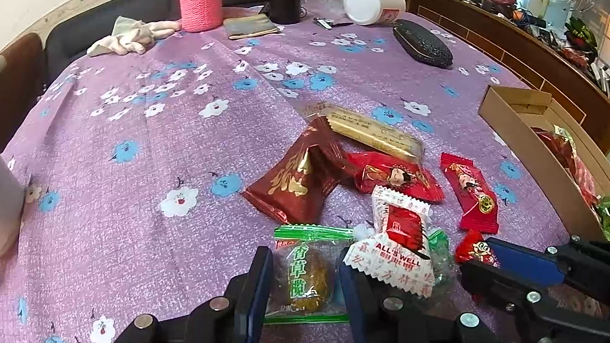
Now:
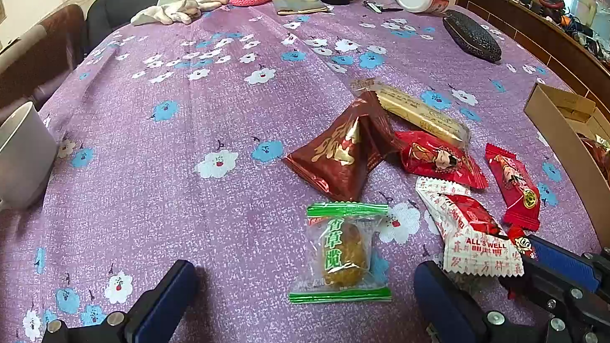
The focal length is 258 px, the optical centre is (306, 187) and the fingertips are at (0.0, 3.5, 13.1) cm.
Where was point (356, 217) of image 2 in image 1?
[320, 242]
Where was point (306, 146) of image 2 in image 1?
[262, 178]
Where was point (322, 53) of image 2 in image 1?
[273, 79]
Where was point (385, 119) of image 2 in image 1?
[337, 144]
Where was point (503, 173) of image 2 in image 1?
[459, 181]
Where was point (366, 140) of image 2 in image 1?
[319, 168]
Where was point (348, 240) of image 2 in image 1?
[313, 268]
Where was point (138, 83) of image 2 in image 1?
[97, 121]
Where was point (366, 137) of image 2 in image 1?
[318, 166]
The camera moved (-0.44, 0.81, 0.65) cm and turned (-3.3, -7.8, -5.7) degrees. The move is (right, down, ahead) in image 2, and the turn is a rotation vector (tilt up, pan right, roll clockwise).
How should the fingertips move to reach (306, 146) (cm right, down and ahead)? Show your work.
Same point in image 1: (262, 178)
Lens distortion: small
Without the rotation = (262, 178) rotated by (3.3, 7.8, 5.7) degrees = (299, 161)
Parallax in y = 161 - 146 = 15 px
Pixels from centre = 161 - 187 = -26 px
Depth = (focal length · move down - pixels from centre · move ahead) / parallax = (258 · 0.81 - (-26) · 0.65) / 15 = (208.98 - (-16.9)) / 15 = 225.88 / 15 = 15.1 cm
Right of the camera = (x - centre x) · depth / focal length = (306 - 306) · 15.1 / 258 = 0.0 cm
Down from the camera = (y - centre y) · depth / focal length = (146 - 187) · 15.1 / 258 = -2.4 cm
Offset = (right, down, depth) - fingertips = (0.0, -2.4, 15.1) - (0.0, 3.5, 13.1) = (0.0, -5.9, 2.0) cm
If I closed now, would that point be between the fingertips? no
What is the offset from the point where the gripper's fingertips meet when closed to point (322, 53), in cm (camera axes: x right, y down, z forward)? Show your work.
Same point in image 1: (273, 79)
Lens distortion: too large to triangulate
Depth by eye ≈ 22.8 cm
Right of the camera ≈ 1.6 cm
Down from the camera ≈ -13.0 cm
Offset = (right, down, depth) - fingertips = (1.6, -13.0, 22.8) - (0.0, 3.5, 13.1) = (1.6, -16.5, 9.7) cm
If I closed now, would that point be between the fingertips? no
